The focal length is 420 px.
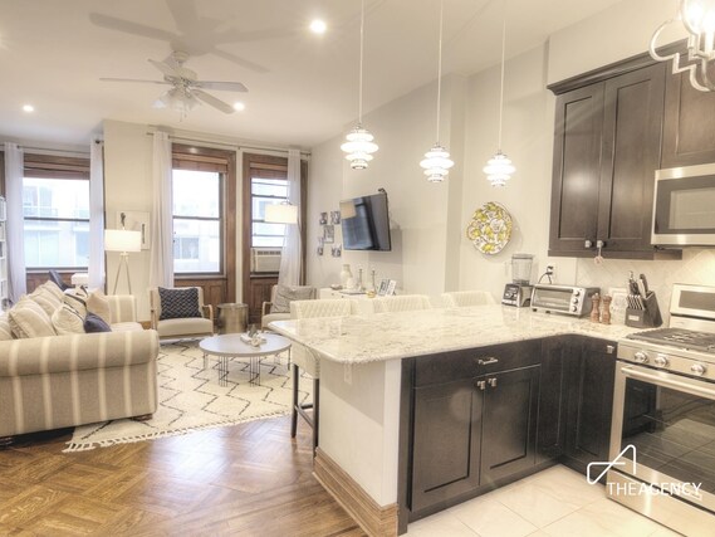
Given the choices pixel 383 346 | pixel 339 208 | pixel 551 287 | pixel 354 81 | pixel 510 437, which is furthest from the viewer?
pixel 339 208

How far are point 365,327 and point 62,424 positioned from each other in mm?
2391

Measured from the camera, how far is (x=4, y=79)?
14.9ft

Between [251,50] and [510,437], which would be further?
[251,50]

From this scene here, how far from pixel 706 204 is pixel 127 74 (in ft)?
16.8

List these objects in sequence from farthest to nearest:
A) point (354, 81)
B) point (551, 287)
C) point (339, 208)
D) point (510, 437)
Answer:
point (339, 208), point (354, 81), point (551, 287), point (510, 437)

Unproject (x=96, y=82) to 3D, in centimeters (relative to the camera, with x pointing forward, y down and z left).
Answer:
(463, -208, 293)

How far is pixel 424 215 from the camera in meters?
4.75

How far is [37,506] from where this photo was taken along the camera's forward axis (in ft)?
7.48

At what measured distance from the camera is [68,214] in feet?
25.5

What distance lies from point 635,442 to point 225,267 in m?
6.37

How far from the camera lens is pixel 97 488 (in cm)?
246

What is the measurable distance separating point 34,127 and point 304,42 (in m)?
5.45

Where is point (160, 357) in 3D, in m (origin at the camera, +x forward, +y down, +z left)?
(5.16, 1.11, 2.45)

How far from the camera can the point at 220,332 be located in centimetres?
674

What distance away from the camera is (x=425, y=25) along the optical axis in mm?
3455

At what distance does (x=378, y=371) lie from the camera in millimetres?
2066

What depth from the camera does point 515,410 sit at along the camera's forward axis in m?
2.53

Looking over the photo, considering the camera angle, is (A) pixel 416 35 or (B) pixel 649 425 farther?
(A) pixel 416 35

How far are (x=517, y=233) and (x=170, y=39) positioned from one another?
11.7ft

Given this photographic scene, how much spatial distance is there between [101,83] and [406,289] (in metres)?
4.22

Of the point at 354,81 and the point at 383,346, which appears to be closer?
the point at 383,346

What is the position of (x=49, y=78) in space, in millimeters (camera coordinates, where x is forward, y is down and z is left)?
(4513, -2085, 3385)
